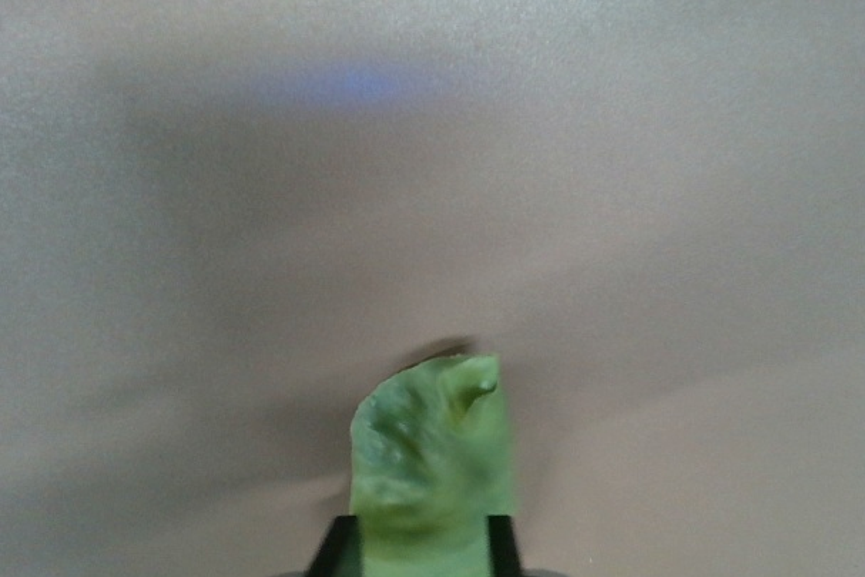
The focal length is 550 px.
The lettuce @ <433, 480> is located 1.9 centimeters from the end effector's fingertips.
